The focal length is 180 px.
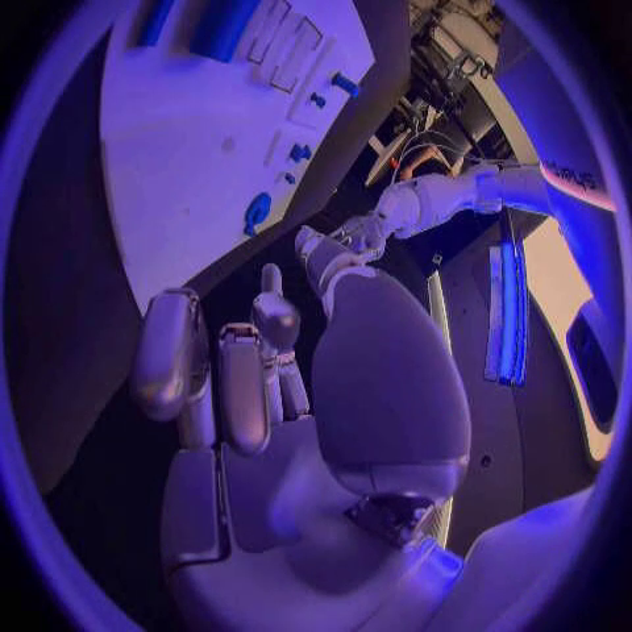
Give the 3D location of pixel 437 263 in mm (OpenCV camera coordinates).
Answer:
(2061, -651, 2458)

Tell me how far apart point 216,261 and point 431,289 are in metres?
3.020

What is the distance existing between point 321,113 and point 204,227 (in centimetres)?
24.8

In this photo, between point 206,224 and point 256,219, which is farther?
point 256,219

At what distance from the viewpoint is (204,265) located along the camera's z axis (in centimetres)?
28.2

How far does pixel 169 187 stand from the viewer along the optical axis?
0.405ft

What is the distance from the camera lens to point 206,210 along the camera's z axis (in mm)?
196

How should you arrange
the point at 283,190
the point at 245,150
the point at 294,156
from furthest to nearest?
the point at 283,190 → the point at 294,156 → the point at 245,150

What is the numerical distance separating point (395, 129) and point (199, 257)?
173.7cm

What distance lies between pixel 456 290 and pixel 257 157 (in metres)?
2.775

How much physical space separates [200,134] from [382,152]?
1720mm

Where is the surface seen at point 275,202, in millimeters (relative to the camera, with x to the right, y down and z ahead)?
(-82, -198, 361)

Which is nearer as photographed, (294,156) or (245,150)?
(245,150)

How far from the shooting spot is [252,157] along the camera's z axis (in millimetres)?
201

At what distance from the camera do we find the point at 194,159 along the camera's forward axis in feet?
0.423

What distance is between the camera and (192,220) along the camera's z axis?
0.607 feet

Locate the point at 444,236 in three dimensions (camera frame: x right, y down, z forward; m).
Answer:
(2.040, -0.955, 2.208)

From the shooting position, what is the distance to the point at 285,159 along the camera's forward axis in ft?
0.879

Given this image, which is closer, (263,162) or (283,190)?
(263,162)

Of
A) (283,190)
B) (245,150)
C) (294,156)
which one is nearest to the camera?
(245,150)

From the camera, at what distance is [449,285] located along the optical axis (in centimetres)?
216.4

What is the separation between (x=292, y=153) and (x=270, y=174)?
49mm

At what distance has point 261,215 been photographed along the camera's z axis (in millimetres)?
312
